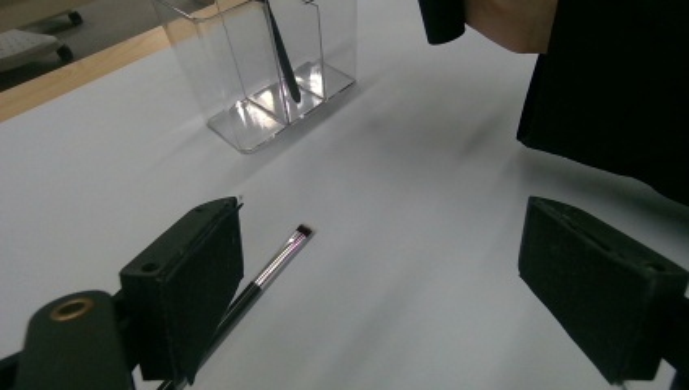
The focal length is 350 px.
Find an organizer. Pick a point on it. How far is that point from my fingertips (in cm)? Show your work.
Where the fingertips would meet: pixel (375, 218), depth: about 11.4 cm
Organizer: pixel (267, 51), depth: about 22.6 cm
Forward = object depth - fingertip depth = 22.6 - 11.4 = 11.2 cm
Right of the fingertips: about -6.0 cm
Down from the fingertips: about -10.0 cm
Total distance = sqrt(forward^2 + right^2 + down^2) = sqrt(11.2^2 + (-6.0)^2 + (-10.0)^2) = 16.2 cm
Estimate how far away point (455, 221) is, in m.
0.22
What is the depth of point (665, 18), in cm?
15.8
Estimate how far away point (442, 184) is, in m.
0.24
